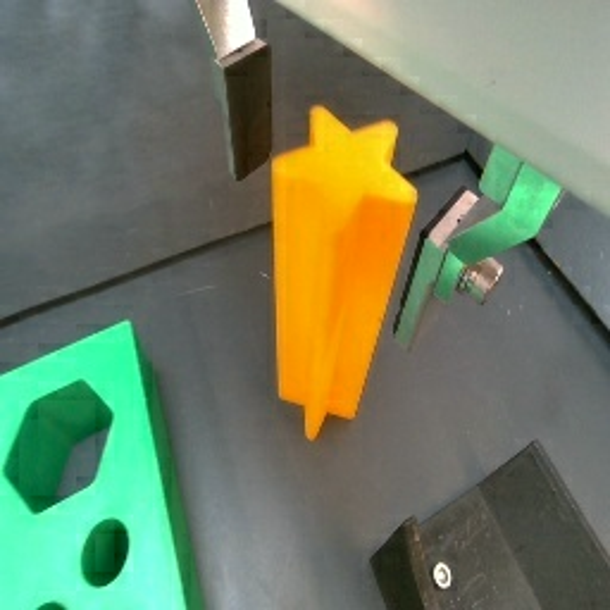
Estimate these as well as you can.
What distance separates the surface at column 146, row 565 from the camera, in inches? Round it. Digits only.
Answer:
7
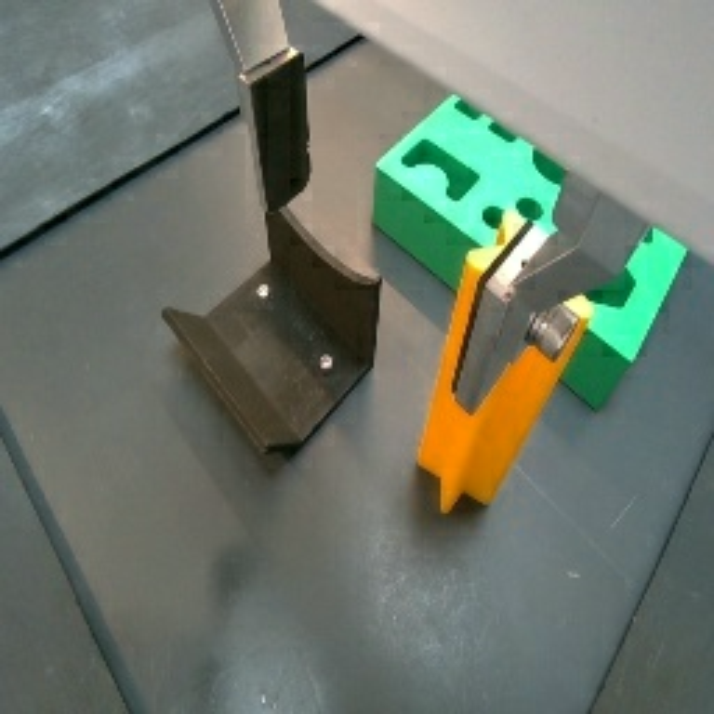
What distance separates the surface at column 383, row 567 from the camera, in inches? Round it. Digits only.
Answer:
11
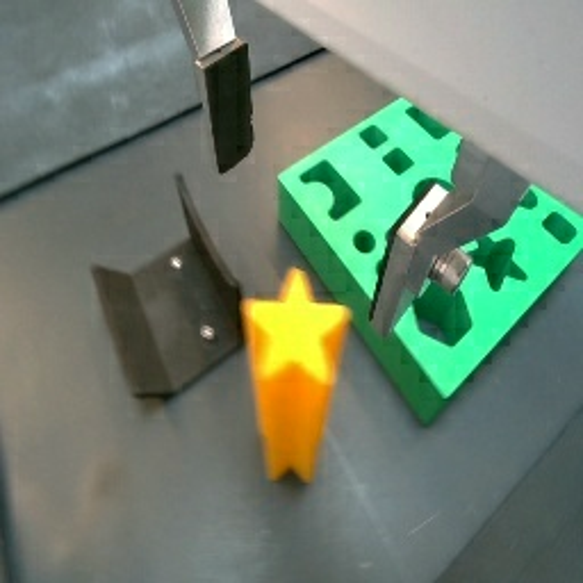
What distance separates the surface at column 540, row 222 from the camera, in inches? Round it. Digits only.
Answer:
14
